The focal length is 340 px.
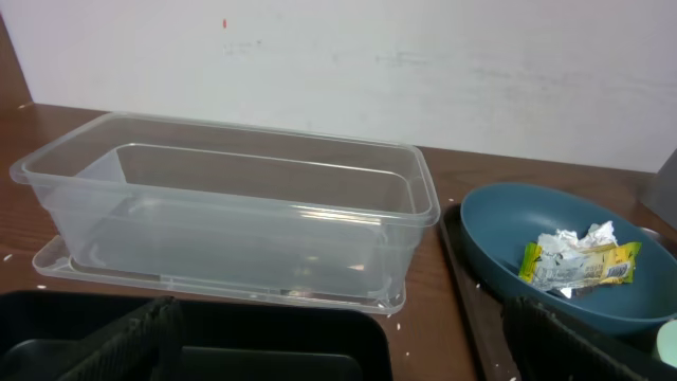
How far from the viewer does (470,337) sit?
28.8cm

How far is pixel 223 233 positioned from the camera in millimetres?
269

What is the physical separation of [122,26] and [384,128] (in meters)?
0.452

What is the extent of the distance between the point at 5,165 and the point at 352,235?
1.547 feet

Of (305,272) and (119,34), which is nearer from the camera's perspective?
(305,272)

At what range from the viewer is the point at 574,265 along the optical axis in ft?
1.004

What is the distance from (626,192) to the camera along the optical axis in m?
0.553

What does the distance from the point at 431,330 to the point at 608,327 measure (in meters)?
0.133

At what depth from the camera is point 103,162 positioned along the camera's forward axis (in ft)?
1.108

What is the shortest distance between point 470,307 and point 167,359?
0.285 meters

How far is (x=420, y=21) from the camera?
0.517 m

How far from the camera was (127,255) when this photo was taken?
293mm

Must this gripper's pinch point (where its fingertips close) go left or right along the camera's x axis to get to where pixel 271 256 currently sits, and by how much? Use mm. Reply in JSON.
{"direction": "left", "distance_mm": 56}

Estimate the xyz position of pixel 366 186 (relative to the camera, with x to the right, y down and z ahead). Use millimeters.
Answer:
(29, -5, 381)

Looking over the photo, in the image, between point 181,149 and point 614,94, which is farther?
point 614,94

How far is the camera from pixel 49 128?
1.745 ft

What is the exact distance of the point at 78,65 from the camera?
1.864 feet

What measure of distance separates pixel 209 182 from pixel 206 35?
0.281 m

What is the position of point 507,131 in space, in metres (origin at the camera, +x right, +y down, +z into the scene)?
(0.293, -0.105, 0.602)

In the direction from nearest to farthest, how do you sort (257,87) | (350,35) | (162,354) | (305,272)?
(162,354), (305,272), (350,35), (257,87)

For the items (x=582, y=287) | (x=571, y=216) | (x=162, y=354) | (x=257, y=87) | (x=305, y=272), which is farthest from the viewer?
(x=257, y=87)

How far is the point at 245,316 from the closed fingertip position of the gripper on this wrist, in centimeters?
17.1

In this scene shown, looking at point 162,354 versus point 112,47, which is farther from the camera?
point 112,47

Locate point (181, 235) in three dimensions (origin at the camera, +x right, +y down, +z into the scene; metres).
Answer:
(-0.128, 0.036, 0.275)

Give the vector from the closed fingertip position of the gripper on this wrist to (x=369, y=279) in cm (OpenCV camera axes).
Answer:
(2.6, 4.1, 19.6)

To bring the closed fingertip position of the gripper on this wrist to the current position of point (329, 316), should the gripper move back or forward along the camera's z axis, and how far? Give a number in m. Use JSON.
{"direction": "forward", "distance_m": 0.149}

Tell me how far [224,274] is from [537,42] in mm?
554
